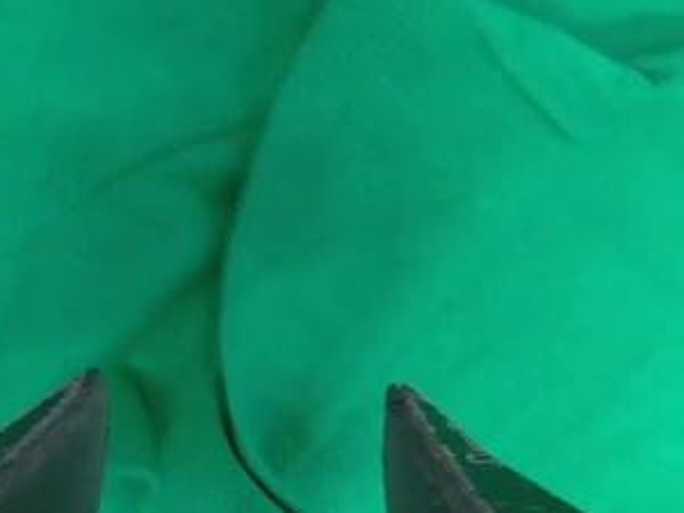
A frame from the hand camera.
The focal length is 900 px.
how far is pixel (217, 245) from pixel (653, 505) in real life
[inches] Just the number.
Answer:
6.9
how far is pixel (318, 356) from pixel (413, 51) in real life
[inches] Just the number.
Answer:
3.1
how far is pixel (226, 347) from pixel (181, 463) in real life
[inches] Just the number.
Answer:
1.4
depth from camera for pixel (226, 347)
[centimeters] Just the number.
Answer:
21.7
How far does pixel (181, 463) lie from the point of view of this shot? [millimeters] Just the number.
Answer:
227
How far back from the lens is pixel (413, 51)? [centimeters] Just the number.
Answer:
21.0
